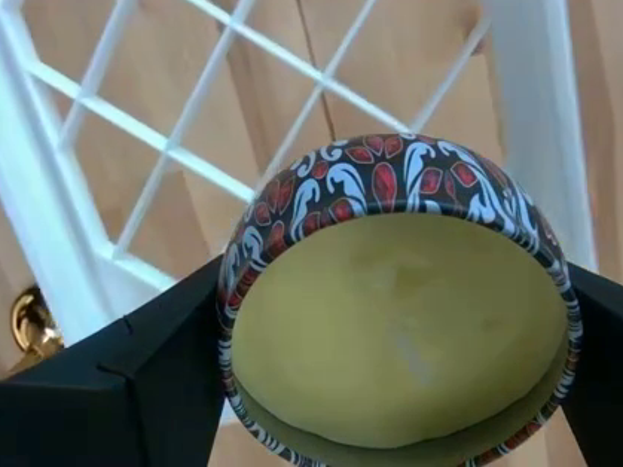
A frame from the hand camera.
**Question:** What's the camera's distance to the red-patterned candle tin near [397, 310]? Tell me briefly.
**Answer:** It's about 0.091 m away.

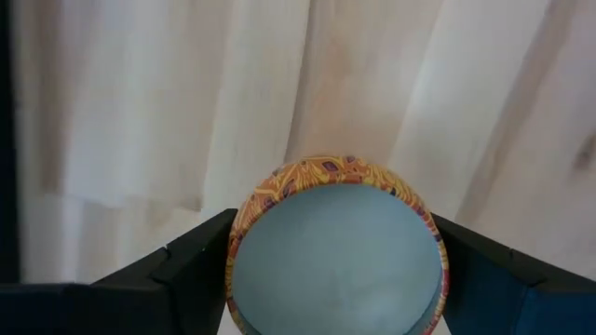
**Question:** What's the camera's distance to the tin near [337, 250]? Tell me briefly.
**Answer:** It's about 0.085 m away.

